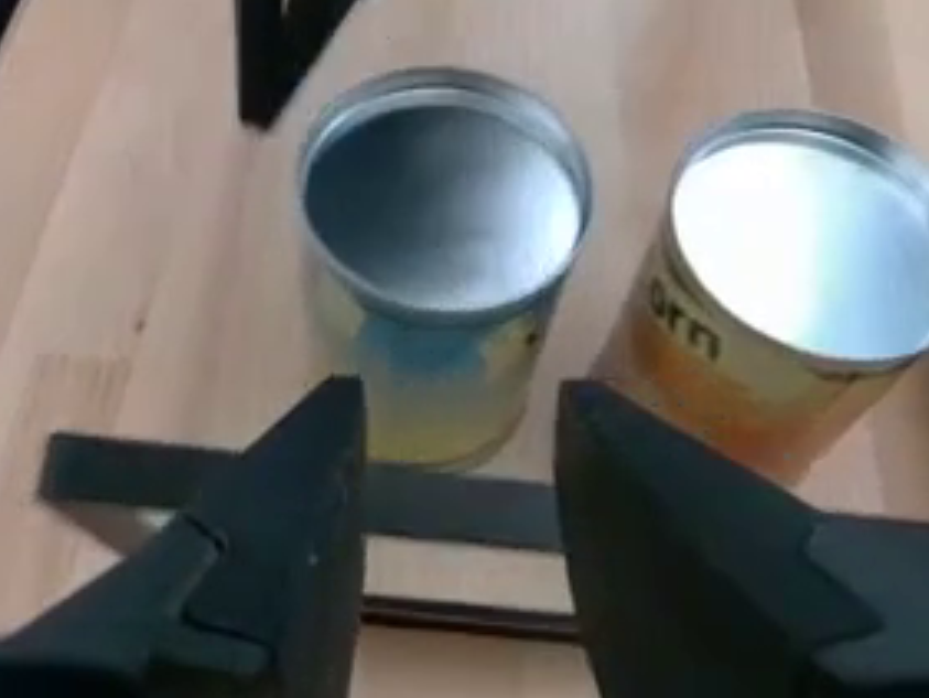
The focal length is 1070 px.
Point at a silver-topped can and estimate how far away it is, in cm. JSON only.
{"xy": [444, 163], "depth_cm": 24.4}
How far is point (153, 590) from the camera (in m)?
0.064
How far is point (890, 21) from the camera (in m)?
0.471
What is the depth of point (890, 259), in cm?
23.3
